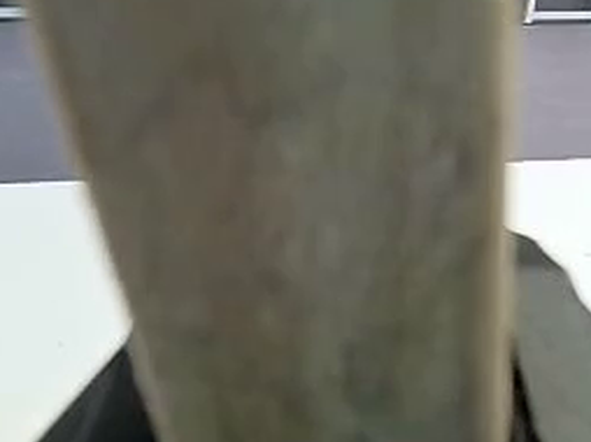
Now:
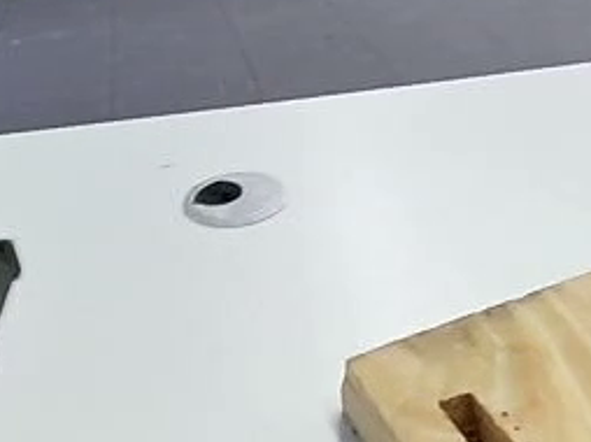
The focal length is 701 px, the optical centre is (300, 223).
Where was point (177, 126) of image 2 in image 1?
hidden
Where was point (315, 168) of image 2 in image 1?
hidden
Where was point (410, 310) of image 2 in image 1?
hidden
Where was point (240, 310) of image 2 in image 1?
hidden
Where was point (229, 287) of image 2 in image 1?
hidden
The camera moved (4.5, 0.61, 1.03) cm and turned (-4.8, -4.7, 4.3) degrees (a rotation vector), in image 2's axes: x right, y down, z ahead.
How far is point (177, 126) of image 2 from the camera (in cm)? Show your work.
In image 1: hidden, so can't triangulate
Depth by eye ≈ 49.3 cm
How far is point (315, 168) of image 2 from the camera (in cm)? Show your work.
In image 1: hidden, so can't triangulate
Depth by eye ≈ 44.6 cm
